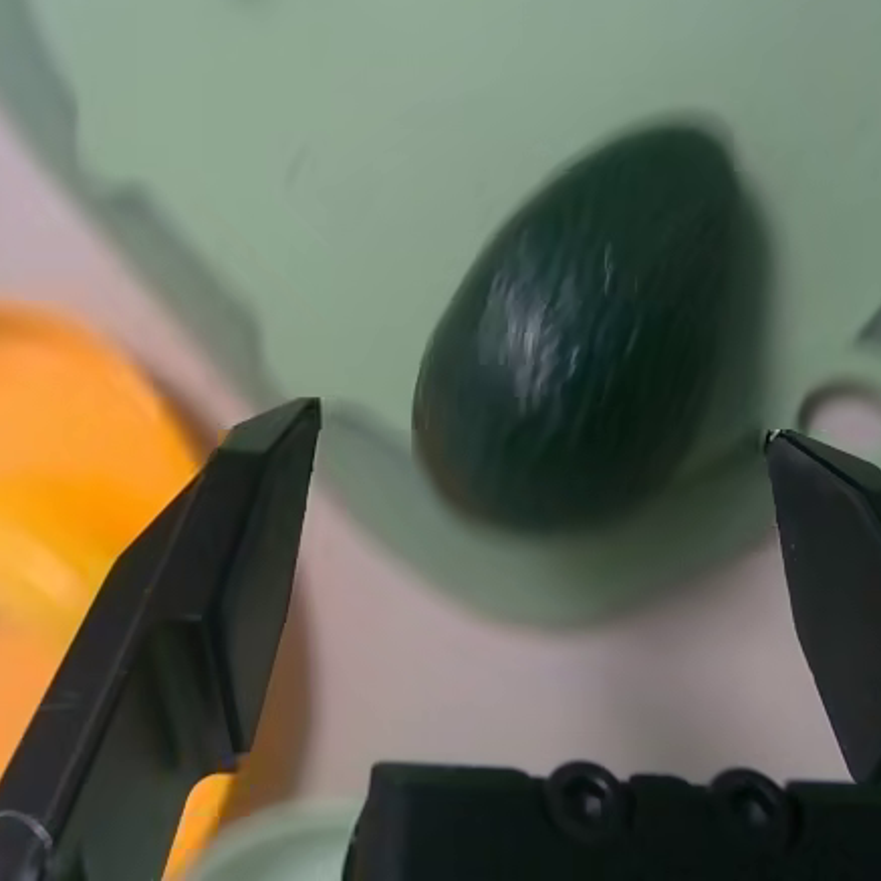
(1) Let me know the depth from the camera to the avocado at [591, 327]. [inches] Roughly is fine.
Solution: 6 in.
